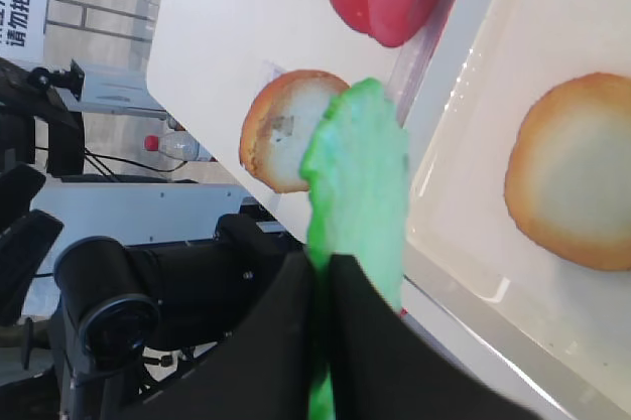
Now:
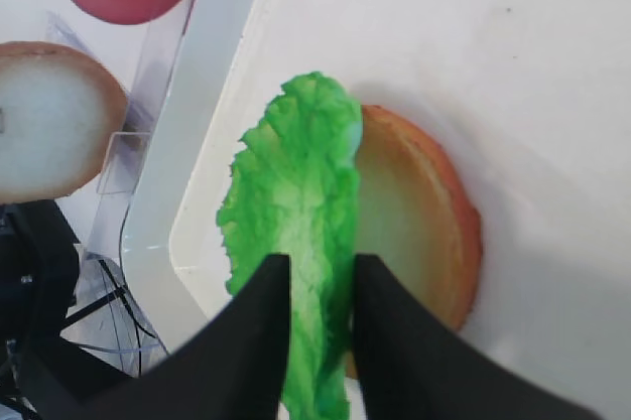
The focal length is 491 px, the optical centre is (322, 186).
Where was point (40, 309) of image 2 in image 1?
[256, 301]
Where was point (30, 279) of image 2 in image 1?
[251, 274]
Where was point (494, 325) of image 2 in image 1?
out of view
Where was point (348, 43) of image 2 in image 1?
[578, 37]
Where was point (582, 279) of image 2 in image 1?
out of view
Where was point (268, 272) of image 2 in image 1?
on the gripper
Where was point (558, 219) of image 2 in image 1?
out of view
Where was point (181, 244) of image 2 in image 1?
[411, 217]
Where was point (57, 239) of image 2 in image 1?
[269, 241]
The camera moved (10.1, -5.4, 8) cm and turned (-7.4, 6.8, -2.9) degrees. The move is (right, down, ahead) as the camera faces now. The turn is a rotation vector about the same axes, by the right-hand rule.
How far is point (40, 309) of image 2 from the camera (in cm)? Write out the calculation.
In image 1: (256, 301)
Lens distortion: small
Without the rotation = (256, 301) rotated by (7.4, -6.8, 2.9) degrees = (193, 233)
Shift in x = 193 - 40 = 153 px
Pixels from centre = 193 - 322 = -129 px
Depth = (focal length * move right - pixels from centre * move ahead) / shift = (491 * 10.1 - (-129) * 8) / 153 = (4959.1 - (-1032)) / 153 = 5991.1 / 153 = 39.2 cm
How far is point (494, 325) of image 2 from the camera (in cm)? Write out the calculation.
In image 1: out of view, so can't triangulate
Estimated depth: about 16.2 cm
